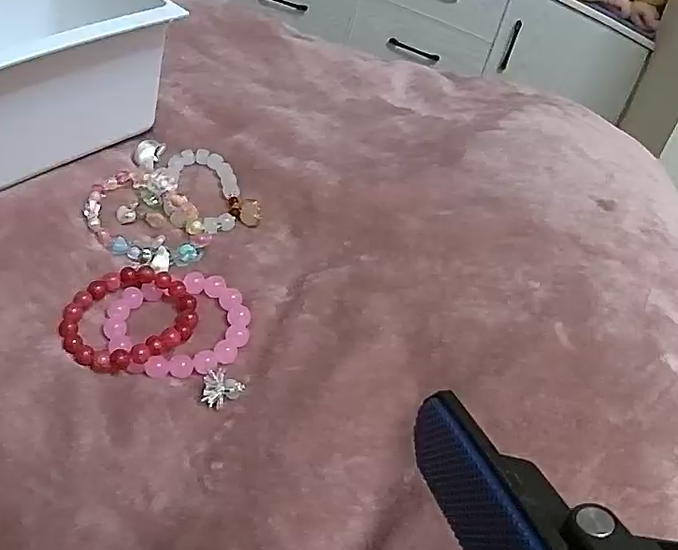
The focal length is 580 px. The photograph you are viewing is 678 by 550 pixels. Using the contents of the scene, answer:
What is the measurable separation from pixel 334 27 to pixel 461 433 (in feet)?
4.735

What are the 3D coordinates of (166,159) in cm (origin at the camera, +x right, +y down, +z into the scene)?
(-11.6, -7.9, 37.3)

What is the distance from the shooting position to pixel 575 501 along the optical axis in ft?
0.740

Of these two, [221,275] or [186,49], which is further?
[186,49]

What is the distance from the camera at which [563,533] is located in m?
0.076

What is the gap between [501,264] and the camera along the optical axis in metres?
0.337

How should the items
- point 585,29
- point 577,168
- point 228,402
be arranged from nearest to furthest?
point 228,402 < point 577,168 < point 585,29

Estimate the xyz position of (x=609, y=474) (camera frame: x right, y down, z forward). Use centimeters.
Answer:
(13.0, 9.1, 23.5)

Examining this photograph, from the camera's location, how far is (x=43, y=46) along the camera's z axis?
0.837ft

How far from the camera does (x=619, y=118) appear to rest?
128.6 cm

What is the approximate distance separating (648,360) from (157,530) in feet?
0.851

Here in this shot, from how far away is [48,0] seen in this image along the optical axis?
1.271ft

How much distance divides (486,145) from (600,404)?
0.744 ft

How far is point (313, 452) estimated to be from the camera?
0.831 feet

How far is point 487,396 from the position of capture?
0.272 meters

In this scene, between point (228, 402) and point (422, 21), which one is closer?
point (228, 402)

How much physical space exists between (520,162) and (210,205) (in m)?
0.226

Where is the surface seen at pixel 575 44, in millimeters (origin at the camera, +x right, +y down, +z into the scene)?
(597, -520, 1217)

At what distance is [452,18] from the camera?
4.194ft

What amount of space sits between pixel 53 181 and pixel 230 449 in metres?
0.204

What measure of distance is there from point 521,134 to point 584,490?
28.9cm

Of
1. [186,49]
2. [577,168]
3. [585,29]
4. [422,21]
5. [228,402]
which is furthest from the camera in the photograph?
[422,21]
